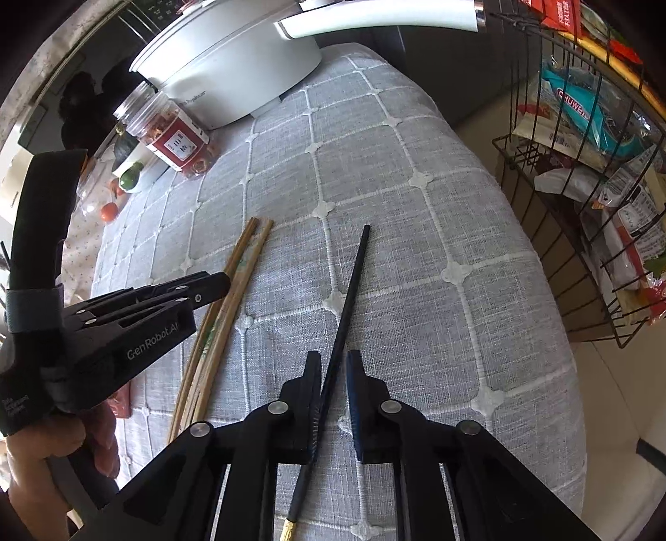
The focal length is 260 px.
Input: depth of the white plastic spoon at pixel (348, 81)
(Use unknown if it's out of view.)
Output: unknown
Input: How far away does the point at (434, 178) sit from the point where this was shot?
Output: 15.2 centimetres.
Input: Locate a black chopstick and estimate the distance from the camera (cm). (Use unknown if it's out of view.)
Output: (352, 287), 15.2 centimetres
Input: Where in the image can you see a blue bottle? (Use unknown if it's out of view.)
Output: unknown
